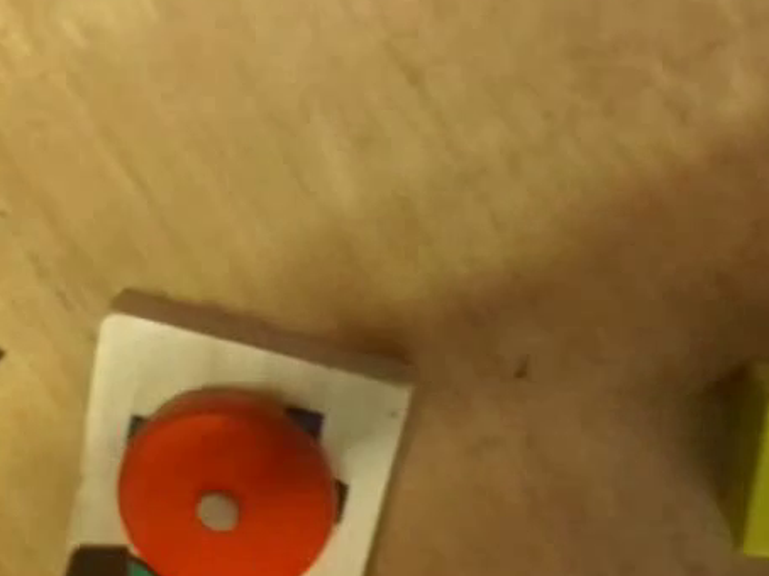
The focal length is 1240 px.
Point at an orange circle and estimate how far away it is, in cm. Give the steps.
Position in the image: (217, 449)
Edges: (149, 420), (302, 573)
Span in the image = √((302 − 149)² + (573 − 420)²) = 216 px
True span ≈ 3.7 cm
Depth = focal length × true span / span in the image = 1240 × 3.7 / 216 = 21.2 cm
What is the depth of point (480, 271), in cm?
20.6
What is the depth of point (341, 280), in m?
0.211
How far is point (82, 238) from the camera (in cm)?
21.8
